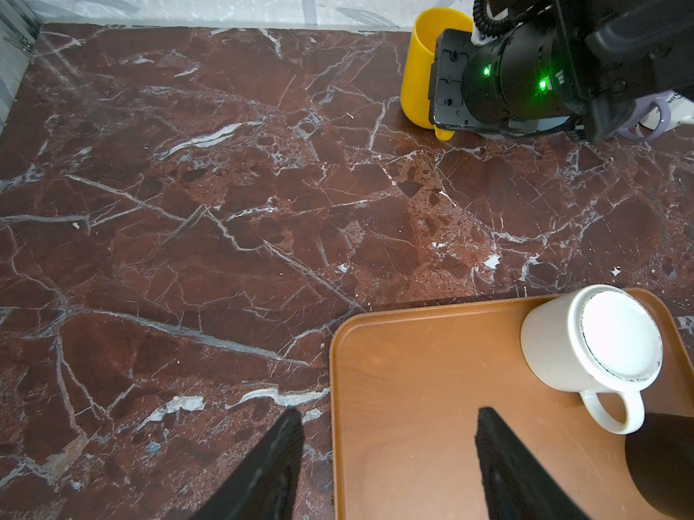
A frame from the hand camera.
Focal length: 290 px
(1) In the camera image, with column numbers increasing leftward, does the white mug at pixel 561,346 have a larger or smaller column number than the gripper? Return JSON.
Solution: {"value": "smaller"}
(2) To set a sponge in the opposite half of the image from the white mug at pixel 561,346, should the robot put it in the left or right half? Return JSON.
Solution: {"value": "left"}
